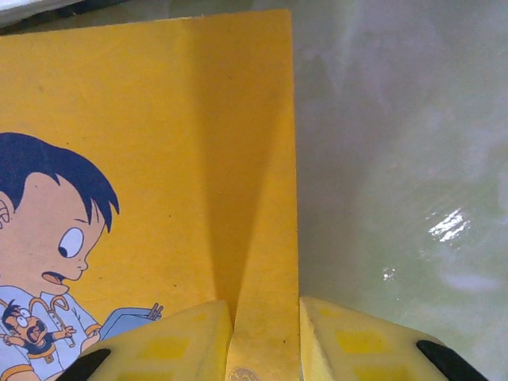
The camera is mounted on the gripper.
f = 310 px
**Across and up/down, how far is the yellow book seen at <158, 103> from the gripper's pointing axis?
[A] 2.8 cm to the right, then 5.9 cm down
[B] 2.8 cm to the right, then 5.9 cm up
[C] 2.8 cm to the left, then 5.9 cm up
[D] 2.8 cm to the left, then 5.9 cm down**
C

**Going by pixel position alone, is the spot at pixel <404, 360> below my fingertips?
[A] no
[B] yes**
B

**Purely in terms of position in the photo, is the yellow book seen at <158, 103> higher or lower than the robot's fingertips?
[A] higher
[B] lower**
A

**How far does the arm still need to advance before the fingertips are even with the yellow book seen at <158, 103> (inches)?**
0.6 in.

